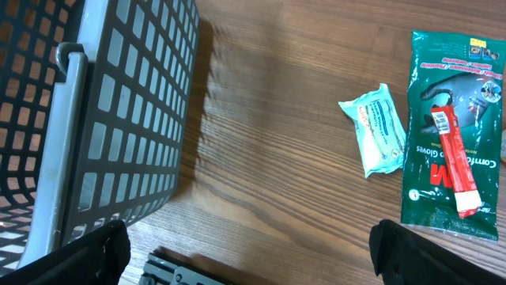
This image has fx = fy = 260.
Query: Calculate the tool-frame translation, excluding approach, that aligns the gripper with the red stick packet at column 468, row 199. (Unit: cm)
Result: You'd move 29.1 cm right and 14.7 cm down.
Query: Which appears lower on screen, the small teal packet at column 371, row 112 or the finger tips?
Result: In the picture, the finger tips appear lower than the small teal packet at column 371, row 112.
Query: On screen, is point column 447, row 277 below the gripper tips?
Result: Yes.
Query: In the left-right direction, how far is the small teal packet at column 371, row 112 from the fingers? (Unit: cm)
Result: From here, 16.8 cm right.
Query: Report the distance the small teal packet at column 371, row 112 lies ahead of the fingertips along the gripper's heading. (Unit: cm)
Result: It's 27.5 cm.
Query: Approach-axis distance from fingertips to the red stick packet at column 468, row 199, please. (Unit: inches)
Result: 8.1 in.
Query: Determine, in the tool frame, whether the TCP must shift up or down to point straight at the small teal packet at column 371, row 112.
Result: The gripper should go down.
